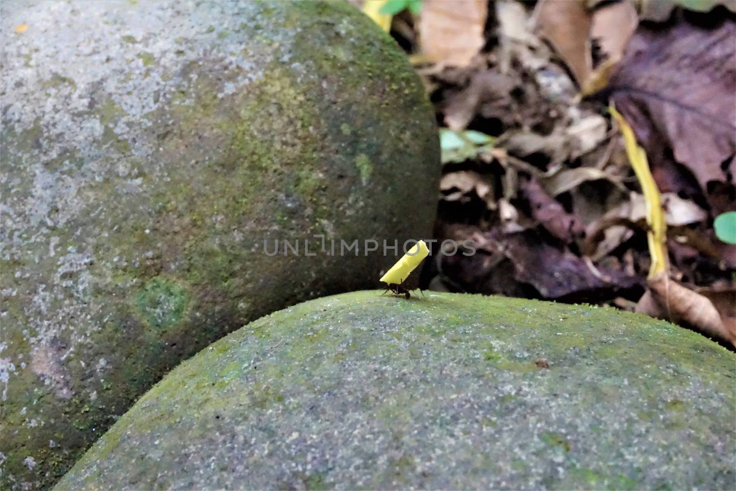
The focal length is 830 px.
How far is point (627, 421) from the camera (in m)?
0.140
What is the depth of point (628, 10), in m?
0.294
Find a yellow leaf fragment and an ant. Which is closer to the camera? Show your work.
Yellow leaf fragment: at (648, 196), depth ≈ 24.2 cm
Ant: at (399, 290), depth ≈ 18.4 cm
Compare the depths: 18.4 < 24.2
Answer: ant
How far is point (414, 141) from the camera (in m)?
0.202
